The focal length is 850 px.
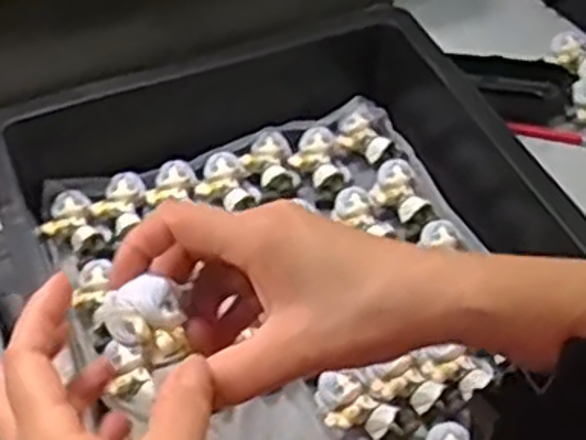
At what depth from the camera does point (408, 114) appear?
60.3 centimetres

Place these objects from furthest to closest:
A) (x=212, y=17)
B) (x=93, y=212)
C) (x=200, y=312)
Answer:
1. (x=212, y=17)
2. (x=93, y=212)
3. (x=200, y=312)

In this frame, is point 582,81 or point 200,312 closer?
point 200,312

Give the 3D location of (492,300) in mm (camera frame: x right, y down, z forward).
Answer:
(75, 31, 317)

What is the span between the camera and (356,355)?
31.3 cm

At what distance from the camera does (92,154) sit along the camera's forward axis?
599 millimetres

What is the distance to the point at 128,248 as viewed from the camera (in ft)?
1.094

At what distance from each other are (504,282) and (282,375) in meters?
0.092

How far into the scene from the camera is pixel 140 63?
671 millimetres

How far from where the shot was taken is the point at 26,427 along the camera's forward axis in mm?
275

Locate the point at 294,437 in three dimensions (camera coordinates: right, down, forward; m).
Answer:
(0.001, 0.124, 0.471)

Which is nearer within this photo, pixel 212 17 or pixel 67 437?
pixel 67 437

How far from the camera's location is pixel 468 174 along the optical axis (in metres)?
0.565

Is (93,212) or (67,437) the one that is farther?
(93,212)

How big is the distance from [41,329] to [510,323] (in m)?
0.173

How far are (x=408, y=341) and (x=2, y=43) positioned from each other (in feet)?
1.521

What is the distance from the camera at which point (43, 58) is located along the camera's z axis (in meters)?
0.663

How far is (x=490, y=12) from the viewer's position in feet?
2.342

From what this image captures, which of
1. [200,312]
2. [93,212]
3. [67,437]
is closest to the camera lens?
[67,437]

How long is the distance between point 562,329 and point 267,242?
117 mm

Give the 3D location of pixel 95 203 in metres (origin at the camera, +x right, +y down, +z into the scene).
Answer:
(-0.130, -0.010, 0.562)

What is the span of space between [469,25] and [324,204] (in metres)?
0.234

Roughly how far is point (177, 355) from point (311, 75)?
326 millimetres
